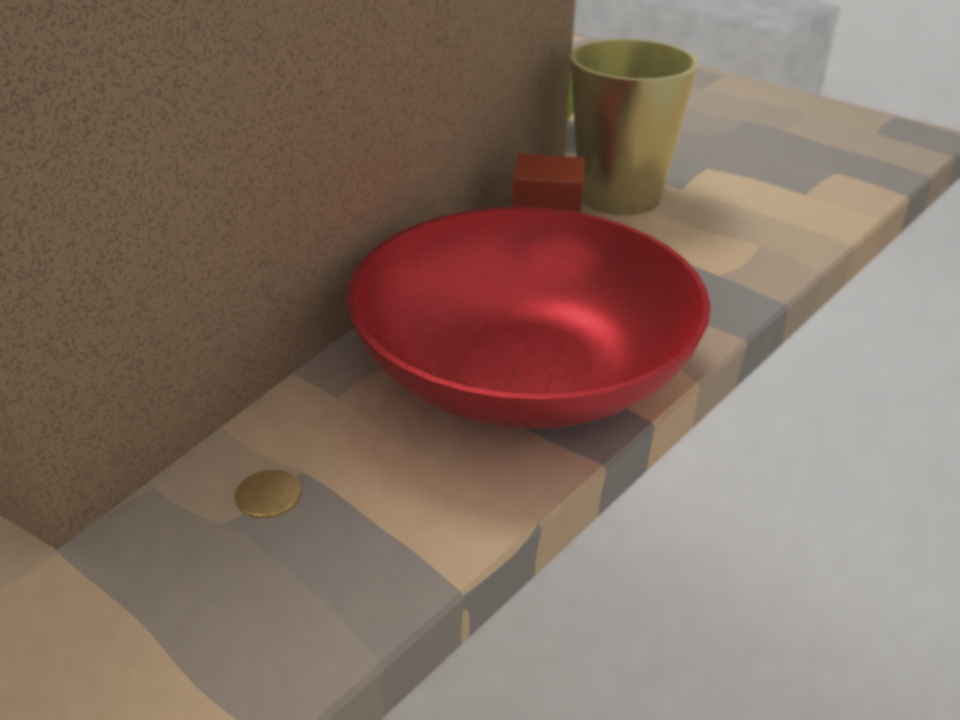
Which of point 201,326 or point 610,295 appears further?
point 610,295

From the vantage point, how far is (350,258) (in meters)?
0.455

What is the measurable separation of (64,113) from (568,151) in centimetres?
41.0

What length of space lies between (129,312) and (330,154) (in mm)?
118

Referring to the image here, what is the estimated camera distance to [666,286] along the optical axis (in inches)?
17.91

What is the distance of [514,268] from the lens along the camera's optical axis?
1.613 ft

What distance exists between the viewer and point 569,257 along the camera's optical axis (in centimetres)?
48.9

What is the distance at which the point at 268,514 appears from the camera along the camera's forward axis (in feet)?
1.206

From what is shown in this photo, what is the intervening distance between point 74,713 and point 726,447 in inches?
58.90

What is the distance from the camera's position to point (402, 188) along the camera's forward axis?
1.554ft

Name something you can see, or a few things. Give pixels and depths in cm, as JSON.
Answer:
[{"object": "cup", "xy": [628, 119], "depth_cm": 53.5}, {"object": "bowl", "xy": [528, 314], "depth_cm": 48.0}]

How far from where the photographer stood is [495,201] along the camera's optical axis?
56.3cm

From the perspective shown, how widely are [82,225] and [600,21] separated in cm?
224.7

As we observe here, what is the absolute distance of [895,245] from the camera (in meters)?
2.293

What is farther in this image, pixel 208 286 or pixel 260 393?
pixel 260 393

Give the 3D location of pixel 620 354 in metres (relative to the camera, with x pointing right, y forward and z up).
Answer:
(0.066, 0.451, 0.003)

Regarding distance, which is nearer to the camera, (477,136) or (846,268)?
(477,136)

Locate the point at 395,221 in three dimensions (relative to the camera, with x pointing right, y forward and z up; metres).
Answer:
(-0.042, 0.478, 0.069)
